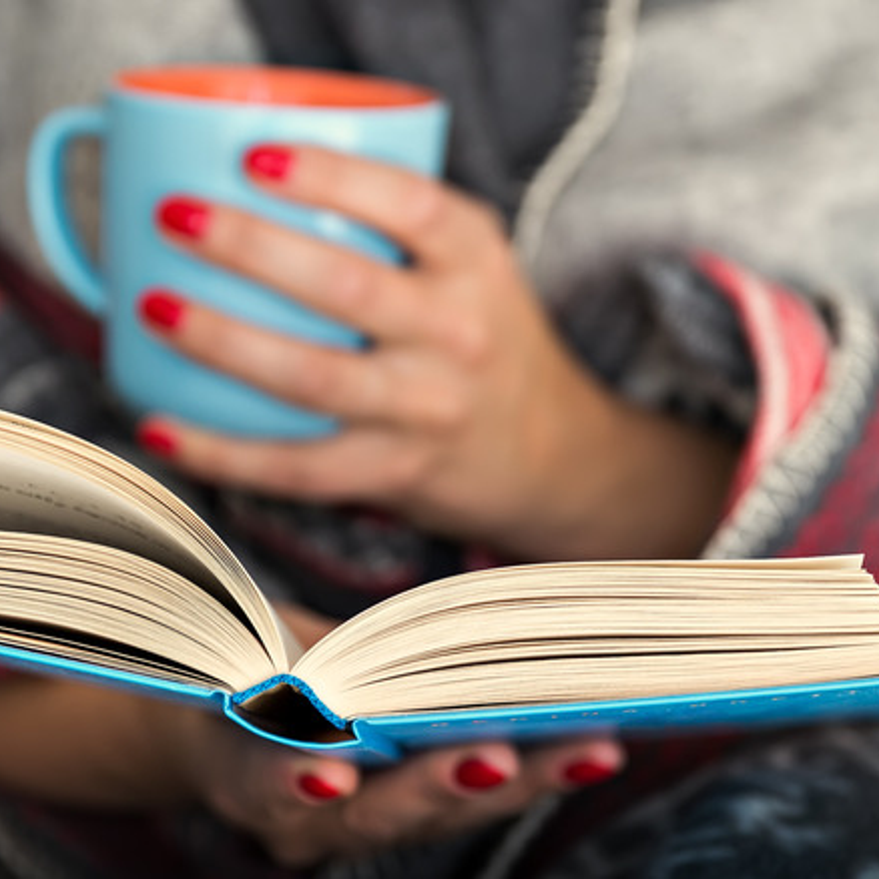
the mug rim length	9 centimetres
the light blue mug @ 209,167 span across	10 centimetres
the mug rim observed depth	60 centimetres
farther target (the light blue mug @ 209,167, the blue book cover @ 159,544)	the light blue mug
